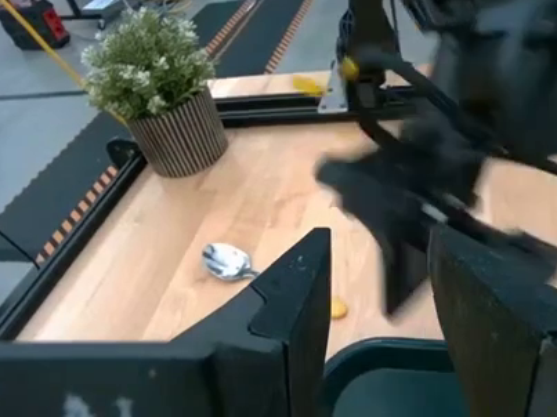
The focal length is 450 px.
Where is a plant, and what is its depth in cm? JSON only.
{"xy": [151, 66], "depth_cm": 58.4}
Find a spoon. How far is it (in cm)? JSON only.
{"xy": [228, 260], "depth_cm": 52.1}
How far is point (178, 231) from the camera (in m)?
0.601
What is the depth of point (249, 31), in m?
3.225
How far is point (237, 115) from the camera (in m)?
0.771
